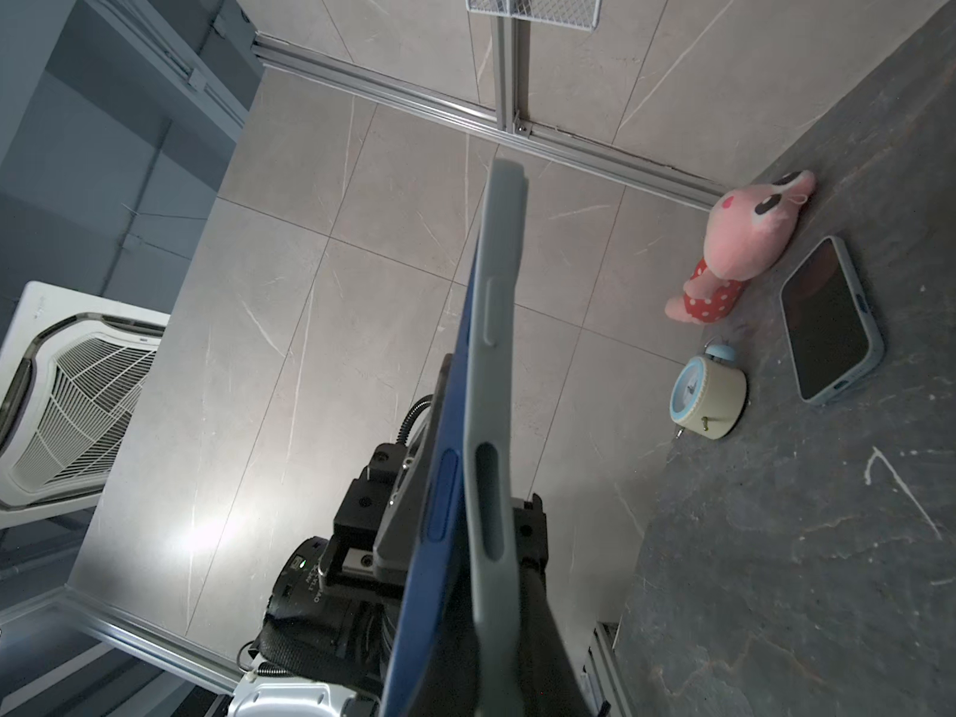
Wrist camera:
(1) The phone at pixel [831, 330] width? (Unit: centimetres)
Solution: about 7.5 cm
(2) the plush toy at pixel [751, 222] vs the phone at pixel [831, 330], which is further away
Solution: the plush toy
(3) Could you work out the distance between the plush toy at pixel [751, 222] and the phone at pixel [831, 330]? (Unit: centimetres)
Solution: about 15.6 cm
